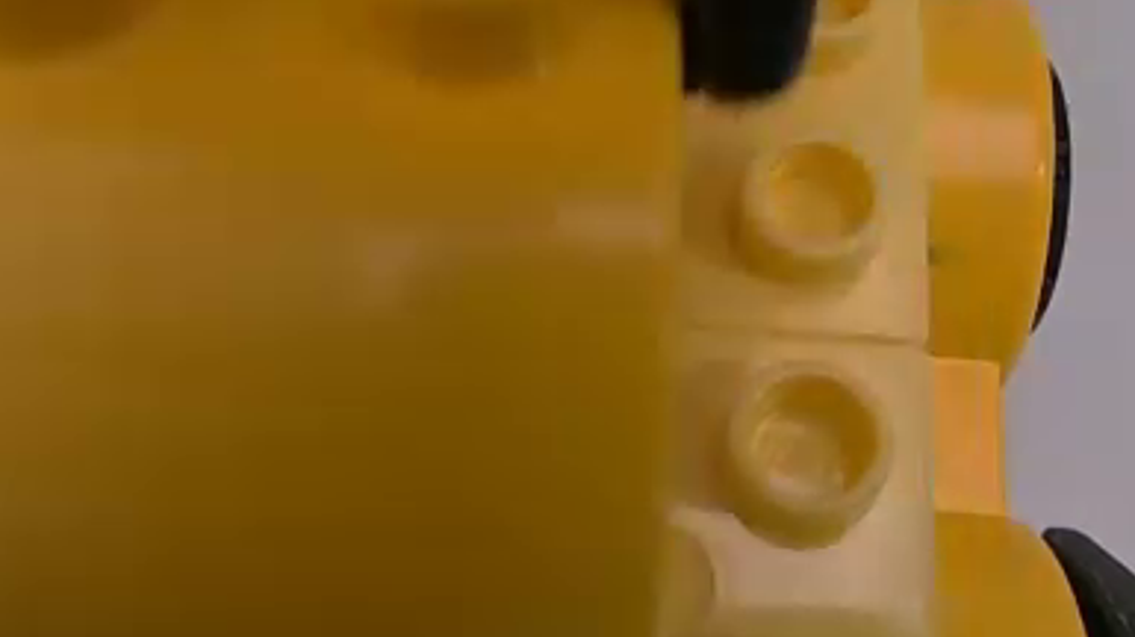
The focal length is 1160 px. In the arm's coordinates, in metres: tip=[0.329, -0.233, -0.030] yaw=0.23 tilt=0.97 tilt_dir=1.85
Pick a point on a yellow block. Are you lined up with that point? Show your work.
Yellow block: at (181, 376)
Where the gripper would land if lowered straight down: (635, 599)
Gap right in the image ~ -0.009 m
Gap up in the image ~ -0.004 m
Image right, in the arm's axes = (cos(yaw), sin(yaw)) = (cos(0.23), sin(0.23)) = (0.974, 0.228)
Image up, in the arm's axes = (-sin(yaw), cos(yaw)) = (-0.228, 0.974)
Move = gap right * image right + gap up * image up = -0.009 * (0.974, 0.228) + (-0.004) * (-0.228, 0.974) = (-0.008, -0.006) m
New position = tip + move = (0.329, -0.233) + (-0.008, -0.006) = (0.321, -0.239) m
Distance to move = sqrt((-0.008)**2 + (-0.006)**2) = 0.010 m
Lined up (within 0.02 m)? 0.010 < 0.02, so yes
